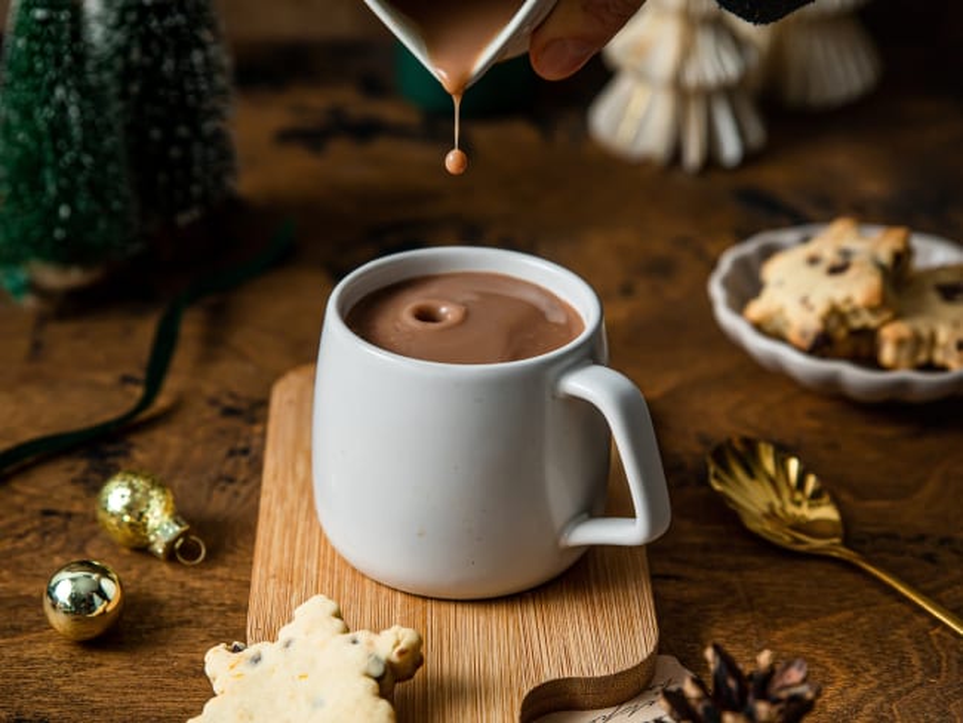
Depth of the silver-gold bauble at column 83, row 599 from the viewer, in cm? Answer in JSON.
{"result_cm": 56.5}
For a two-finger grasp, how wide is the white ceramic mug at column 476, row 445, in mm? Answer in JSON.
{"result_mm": 108}
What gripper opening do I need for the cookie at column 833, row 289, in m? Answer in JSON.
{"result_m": 0.065}
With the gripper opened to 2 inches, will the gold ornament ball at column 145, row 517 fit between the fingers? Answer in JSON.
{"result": true}
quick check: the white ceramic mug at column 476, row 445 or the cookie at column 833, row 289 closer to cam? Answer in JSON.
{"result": "white ceramic mug"}
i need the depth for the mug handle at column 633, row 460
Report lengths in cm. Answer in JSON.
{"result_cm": 54.4}
